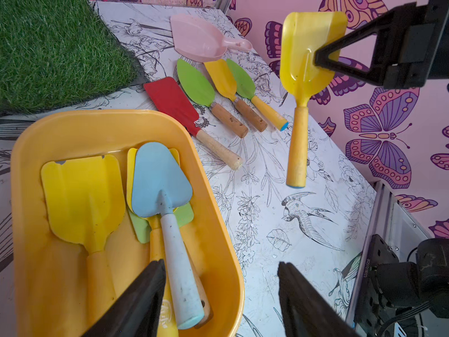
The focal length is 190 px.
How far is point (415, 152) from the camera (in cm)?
47.1
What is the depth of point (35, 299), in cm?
13.4
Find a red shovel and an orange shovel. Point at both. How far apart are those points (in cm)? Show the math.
Red shovel: pixel (171, 99), depth ≈ 32.2 cm
Orange shovel: pixel (221, 76), depth ≈ 40.9 cm
Offset in the image plane ≈ 11.3 cm
Depth offset = 40.9 - 32.2 = 8.7 cm
Straight-line distance = √(offset in the image plane² + depth offset²) = √(11.3² + 8.7²) = 14.3 cm
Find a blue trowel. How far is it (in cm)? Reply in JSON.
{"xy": [160, 181], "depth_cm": 23.8}
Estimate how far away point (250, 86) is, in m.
0.45
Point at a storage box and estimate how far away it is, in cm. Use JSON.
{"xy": [84, 129], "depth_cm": 20.6}
